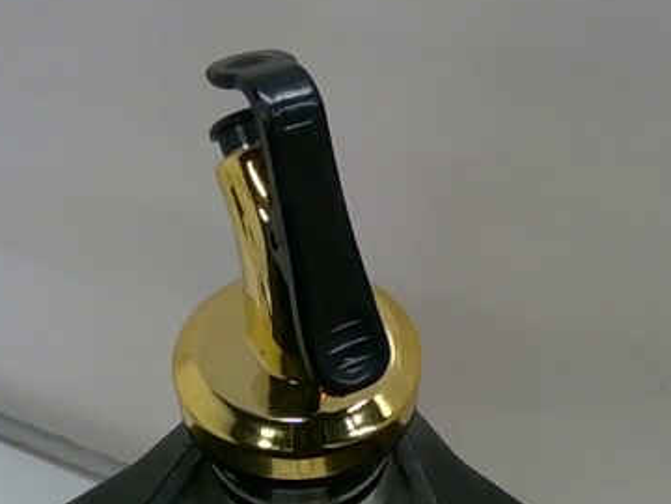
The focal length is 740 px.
farther from lens, the point at (522, 221) or the point at (217, 488): The point at (522, 221)
real distance the point at (217, 488) to the point at (640, 299): 0.223 metres
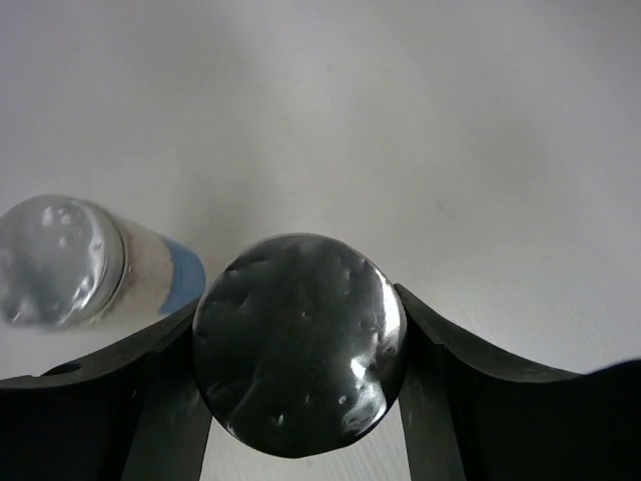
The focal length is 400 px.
farther from lens, the point at (621, 320) or the point at (244, 14): The point at (244, 14)
real distance the point at (416, 183) to the point at (406, 370): 0.227 metres
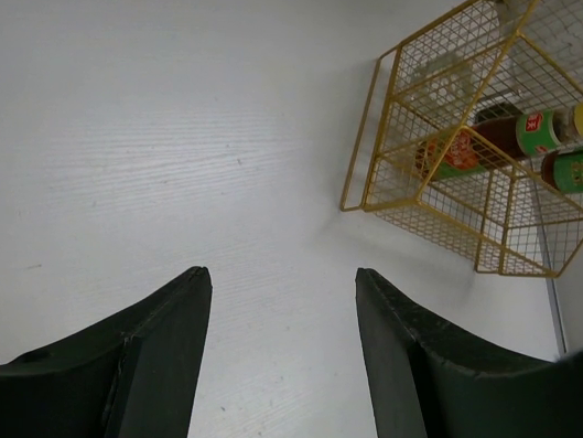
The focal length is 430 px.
farther from lens, the point at (61, 103) or the point at (295, 279): The point at (295, 279)
real distance the point at (387, 372) to the point at (376, 290): 0.023 metres
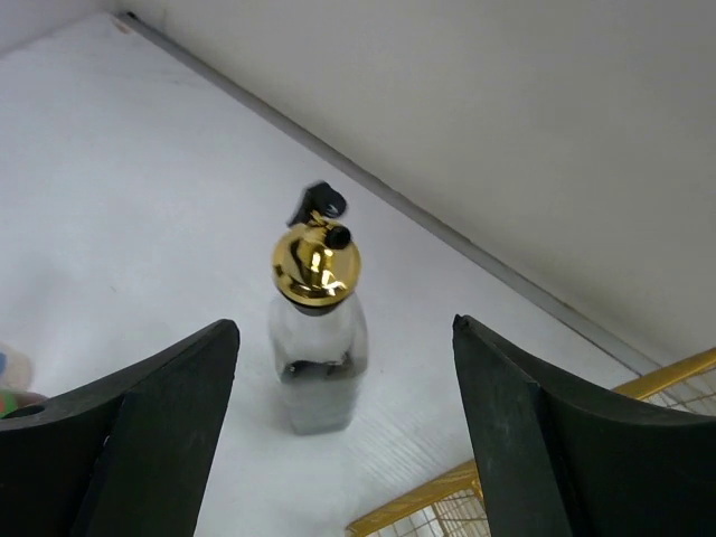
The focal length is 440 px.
farther from lens, the point at (103, 228) or the point at (159, 86): The point at (159, 86)
real distance the point at (426, 274) to the point at (517, 327): 0.107 metres
